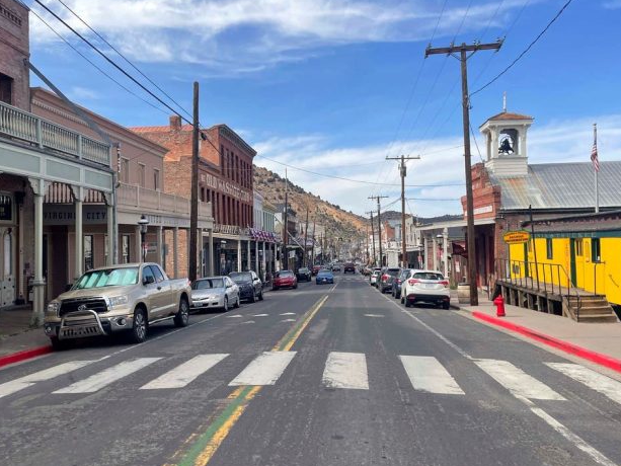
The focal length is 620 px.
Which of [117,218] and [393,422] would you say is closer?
[393,422]

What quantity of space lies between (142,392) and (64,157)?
34.8ft

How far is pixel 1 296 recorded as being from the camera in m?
19.2

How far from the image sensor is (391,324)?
17510mm

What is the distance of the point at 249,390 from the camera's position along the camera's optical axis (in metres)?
8.02

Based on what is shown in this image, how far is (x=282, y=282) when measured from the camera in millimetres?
48401

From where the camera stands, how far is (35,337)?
14.2 meters

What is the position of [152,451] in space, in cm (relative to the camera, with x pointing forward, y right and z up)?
(553, -142, -196)

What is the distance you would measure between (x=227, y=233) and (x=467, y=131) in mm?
24750

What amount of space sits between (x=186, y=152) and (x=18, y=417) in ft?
135

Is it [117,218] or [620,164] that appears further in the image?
[620,164]

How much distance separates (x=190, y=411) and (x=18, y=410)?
85.0 inches

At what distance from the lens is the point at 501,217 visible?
122 feet

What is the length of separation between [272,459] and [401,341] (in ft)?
27.7

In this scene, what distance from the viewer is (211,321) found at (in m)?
19.1

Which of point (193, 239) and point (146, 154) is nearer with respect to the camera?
point (193, 239)

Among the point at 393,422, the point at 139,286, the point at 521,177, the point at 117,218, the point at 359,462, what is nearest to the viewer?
the point at 359,462

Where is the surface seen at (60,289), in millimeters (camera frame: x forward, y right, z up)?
(25095, -10225, -2299)

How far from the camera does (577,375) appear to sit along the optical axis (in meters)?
9.92

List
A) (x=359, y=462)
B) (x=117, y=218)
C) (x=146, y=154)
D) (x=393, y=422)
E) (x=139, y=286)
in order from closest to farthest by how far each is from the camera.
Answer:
(x=359, y=462), (x=393, y=422), (x=139, y=286), (x=117, y=218), (x=146, y=154)

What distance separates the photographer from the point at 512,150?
41367mm

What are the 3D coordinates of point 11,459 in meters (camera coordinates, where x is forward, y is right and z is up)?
(5.42, -2.64, -2.00)

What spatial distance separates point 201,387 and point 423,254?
54.1 metres
